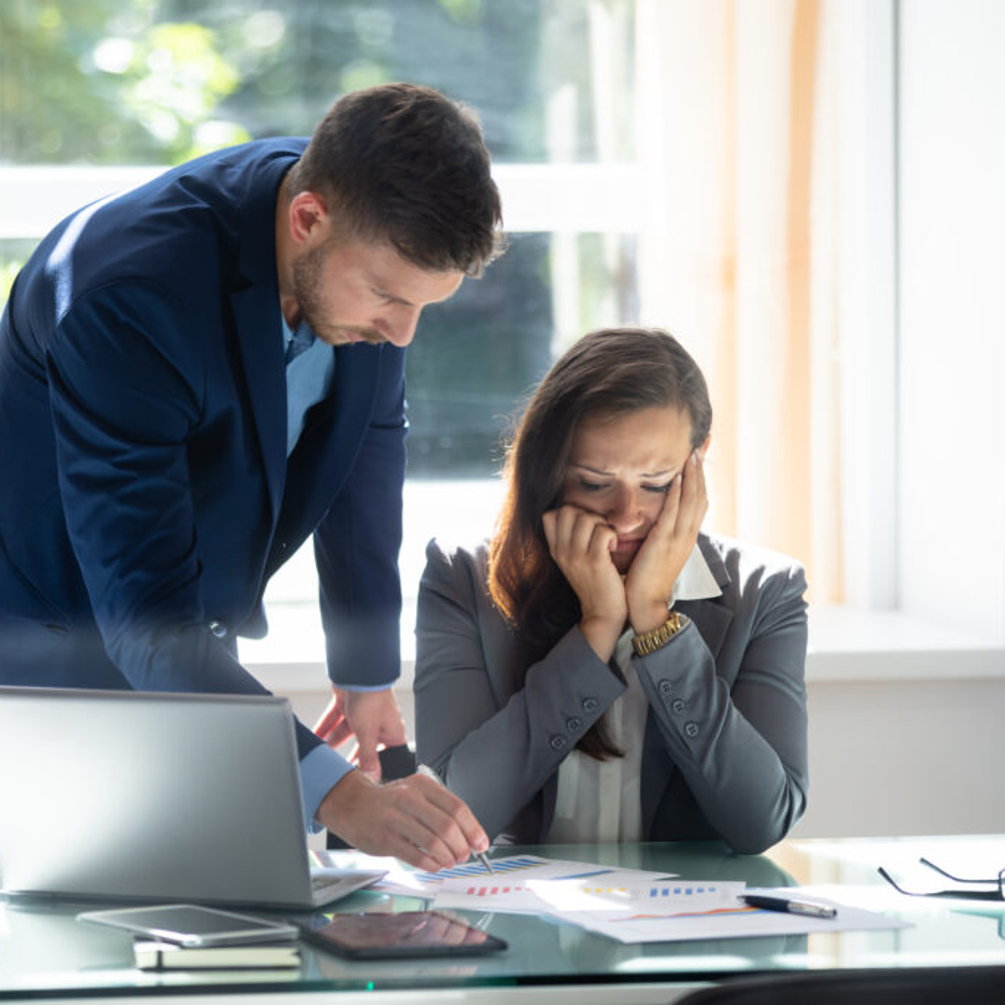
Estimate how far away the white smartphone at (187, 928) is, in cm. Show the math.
Edges: (90, 923), (285, 923)
Physical size across the view ≈ 19.1 cm
Size in the image = 285 − 90 = 195 px
Focal length ≈ 4370 px
Distance from the camera = focal length × physical size / size in the image = 4370 × 19.1 / 195 = 428.0 cm
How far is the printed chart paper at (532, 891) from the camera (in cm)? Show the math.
Edges: (433, 892), (661, 881)
Physical size across the view ≈ 23.3 cm
Size in the image = √((661 − 433)² + (892 − 881)²) = 228 px
Distance from the camera = focal length × physical size / size in the image = 4370 × 23.3 / 228 = 446.6 cm
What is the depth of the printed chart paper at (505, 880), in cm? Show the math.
Edges: (384, 877), (670, 877)
Physical size across the view ≈ 29.6 cm
Size in the image = 670 − 384 = 286 px
Distance from the camera = focal length × physical size / size in the image = 4370 × 29.6 / 286 = 452.3 cm
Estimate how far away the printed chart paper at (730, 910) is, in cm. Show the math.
Edges: (548, 912), (899, 917)
Physical size across the view ≈ 34.6 cm
Size in the image = √((899 − 548)² + (917 − 912)²) = 351 px
Distance from the camera = focal length × physical size / size in the image = 4370 × 34.6 / 351 = 430.8 cm
